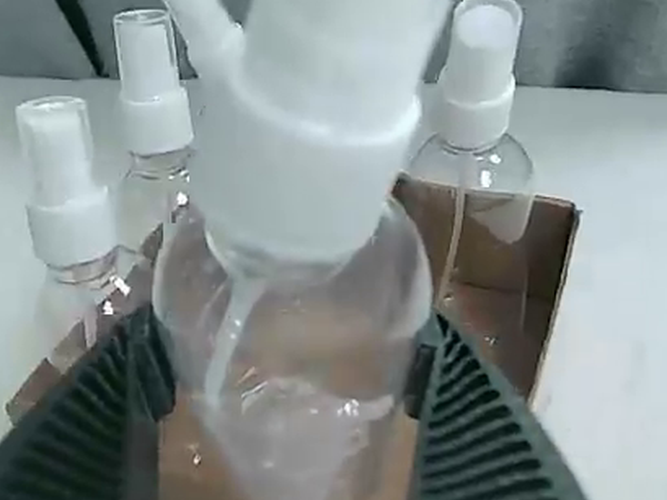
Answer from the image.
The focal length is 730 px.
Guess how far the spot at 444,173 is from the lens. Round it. I'd estimate 23 cm.
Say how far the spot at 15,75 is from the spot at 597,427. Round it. Estimated: 46 cm.
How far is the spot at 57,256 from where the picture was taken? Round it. Depth: 20 cm.
